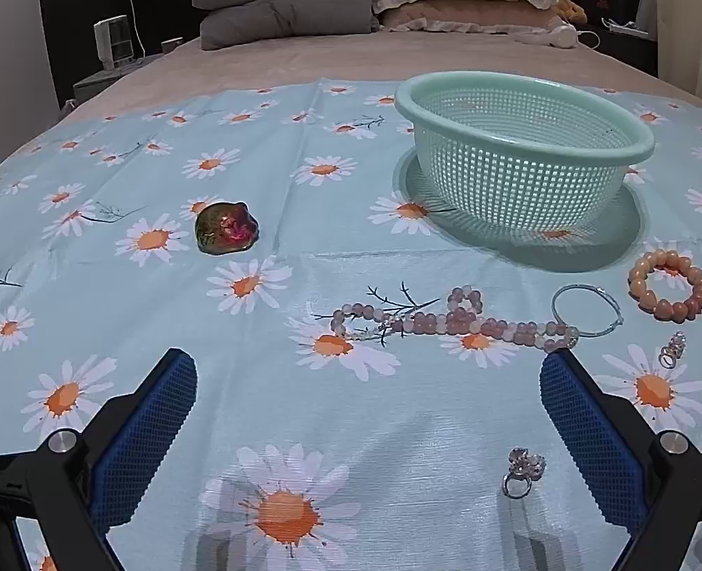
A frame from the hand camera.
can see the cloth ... yes
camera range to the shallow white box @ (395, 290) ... no shallow white box in view
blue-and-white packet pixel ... no blue-and-white packet in view
